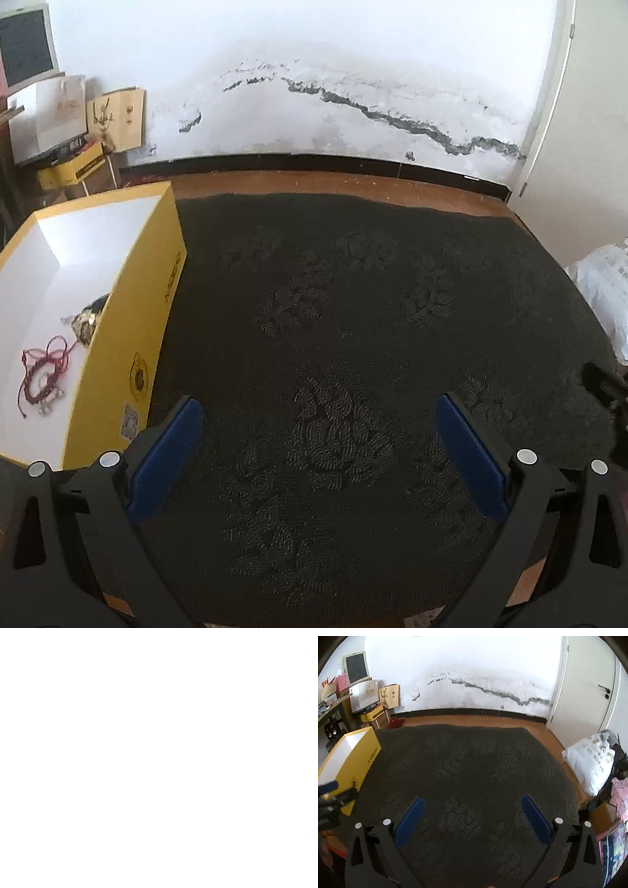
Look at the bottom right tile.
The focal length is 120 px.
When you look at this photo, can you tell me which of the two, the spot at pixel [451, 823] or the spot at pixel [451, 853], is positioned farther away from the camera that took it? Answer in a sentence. It would be the spot at pixel [451, 823].
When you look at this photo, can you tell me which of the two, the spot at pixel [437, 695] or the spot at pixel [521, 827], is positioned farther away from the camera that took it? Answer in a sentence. It would be the spot at pixel [437, 695].
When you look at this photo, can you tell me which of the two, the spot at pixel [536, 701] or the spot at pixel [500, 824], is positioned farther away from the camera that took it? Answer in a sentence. It would be the spot at pixel [536, 701].
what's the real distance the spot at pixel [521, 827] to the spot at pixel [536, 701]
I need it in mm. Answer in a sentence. I get 1776 mm.
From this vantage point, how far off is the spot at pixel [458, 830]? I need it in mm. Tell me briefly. Roughly 216 mm from the viewpoint.
